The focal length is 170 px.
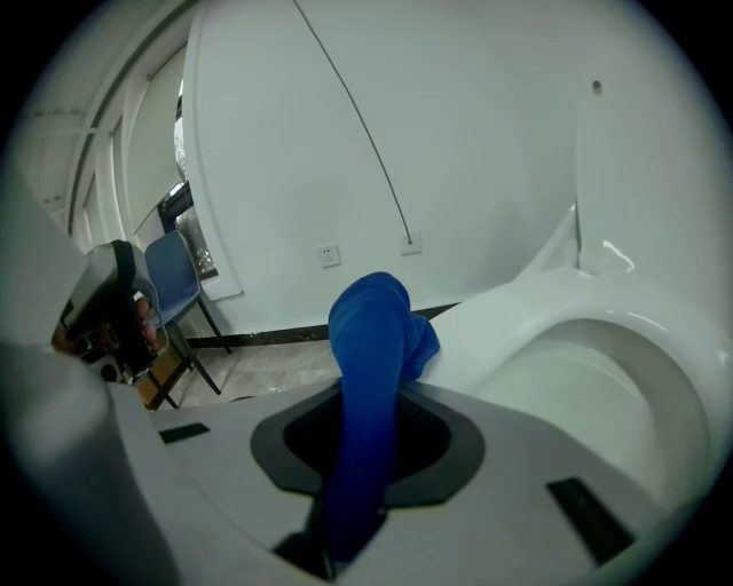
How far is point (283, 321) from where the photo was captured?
0.862 metres

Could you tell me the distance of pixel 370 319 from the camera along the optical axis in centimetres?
9.5

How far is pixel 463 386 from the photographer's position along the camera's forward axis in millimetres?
119

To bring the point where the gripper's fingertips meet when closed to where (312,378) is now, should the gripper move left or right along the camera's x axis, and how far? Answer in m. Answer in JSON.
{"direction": "left", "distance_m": 0.229}

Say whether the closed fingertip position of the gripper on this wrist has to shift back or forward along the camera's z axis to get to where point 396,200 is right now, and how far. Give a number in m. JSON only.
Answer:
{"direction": "forward", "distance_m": 0.476}

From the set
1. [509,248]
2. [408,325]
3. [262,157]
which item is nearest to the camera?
[408,325]

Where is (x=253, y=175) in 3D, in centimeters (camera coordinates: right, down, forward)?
(-48.6, -50.2, 56.3)

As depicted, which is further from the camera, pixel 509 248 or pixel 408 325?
pixel 509 248

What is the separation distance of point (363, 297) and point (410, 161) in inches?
26.51

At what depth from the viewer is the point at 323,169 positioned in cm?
56.0

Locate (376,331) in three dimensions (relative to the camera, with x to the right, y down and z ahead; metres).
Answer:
(0.004, 0.020, 0.092)

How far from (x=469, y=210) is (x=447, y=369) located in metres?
0.704

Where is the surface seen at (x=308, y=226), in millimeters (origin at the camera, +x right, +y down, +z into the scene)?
(-246, -280, 658)

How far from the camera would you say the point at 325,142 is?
0.510 m

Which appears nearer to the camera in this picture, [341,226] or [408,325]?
[408,325]

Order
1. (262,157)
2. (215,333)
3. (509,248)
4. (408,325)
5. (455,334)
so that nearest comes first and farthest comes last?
(408,325) < (455,334) < (262,157) < (509,248) < (215,333)

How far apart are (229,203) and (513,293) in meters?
1.017

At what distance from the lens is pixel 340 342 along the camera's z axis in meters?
0.096

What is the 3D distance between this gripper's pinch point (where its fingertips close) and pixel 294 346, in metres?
0.873

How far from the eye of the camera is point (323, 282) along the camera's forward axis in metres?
0.759

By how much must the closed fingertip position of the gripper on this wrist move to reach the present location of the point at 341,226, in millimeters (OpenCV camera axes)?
(-100, -325, 548)

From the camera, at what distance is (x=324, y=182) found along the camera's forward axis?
584 mm

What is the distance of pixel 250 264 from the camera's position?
740 mm

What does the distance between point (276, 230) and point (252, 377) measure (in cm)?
70.4

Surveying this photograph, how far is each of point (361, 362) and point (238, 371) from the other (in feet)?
3.378

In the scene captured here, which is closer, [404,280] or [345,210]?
[345,210]

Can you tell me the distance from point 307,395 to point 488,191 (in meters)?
0.844
